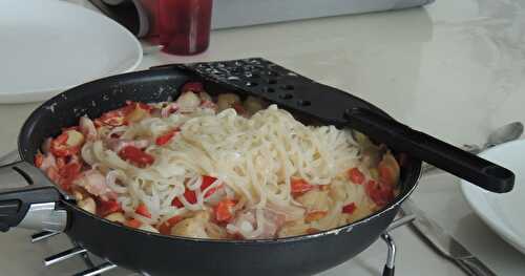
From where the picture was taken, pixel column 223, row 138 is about 0.810 meters away.
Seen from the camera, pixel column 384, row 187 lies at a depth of 0.815 meters.
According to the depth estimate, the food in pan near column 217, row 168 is 0.779 meters from the camera.
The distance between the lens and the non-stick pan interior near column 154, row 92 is 0.894 meters.
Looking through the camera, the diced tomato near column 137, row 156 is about 0.796 meters away.
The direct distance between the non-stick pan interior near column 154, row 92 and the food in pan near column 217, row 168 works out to 0.138 meters.
